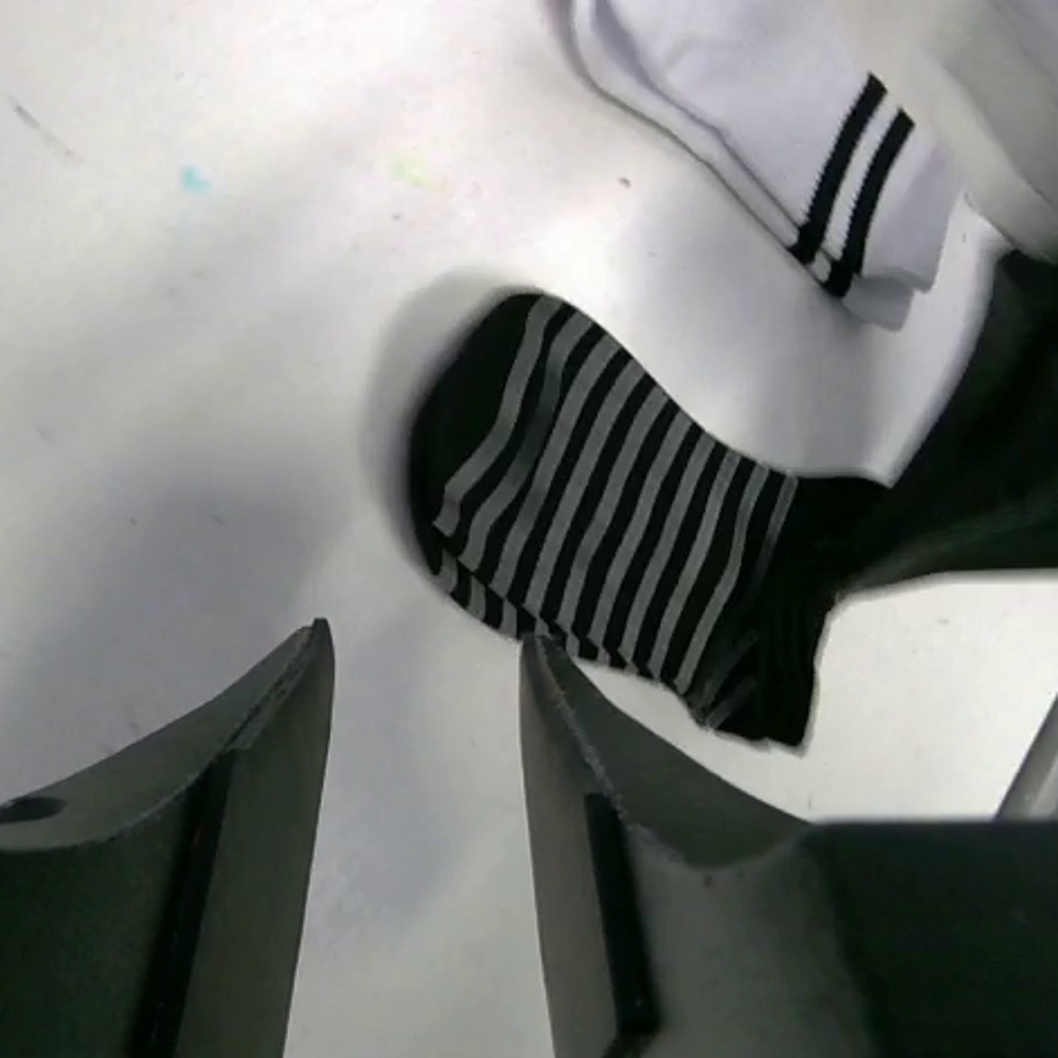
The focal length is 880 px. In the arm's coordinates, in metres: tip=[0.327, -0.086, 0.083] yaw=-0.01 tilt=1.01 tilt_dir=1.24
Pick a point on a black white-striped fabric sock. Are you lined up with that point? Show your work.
Black white-striped fabric sock: at (585, 517)
Going straight down, the gripper lands at: (300, 630)
Gap right in the image ~ 0.082 m
Gap up in the image ~ 0.032 m
Image right, in the arm's axes = (cos(yaw), sin(yaw)) = (cos(-0.01), sin(-0.01)) = (1.000, -0.010)
Image up, in the arm's axes = (-sin(yaw), cos(yaw)) = (0.010, 1.000)
Move = gap right * image right + gap up * image up = 0.082 * (1.000, -0.010) + 0.032 * (0.010, 1.000) = (0.082, 0.031) m
New position = tip + move = (0.327, -0.086) + (0.082, 0.031) = (0.409, -0.055) m
Distance to move = sqrt(0.082**2 + 0.031**2) = 0.088 m
Lined up (within 0.02 m)? 0.088 >= 0.02, so no
